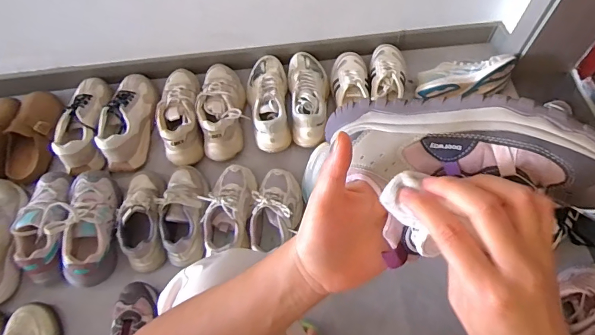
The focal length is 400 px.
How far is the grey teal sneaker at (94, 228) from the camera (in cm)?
82.1
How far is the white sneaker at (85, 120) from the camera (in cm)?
94.6
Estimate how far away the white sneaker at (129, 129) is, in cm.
94.7
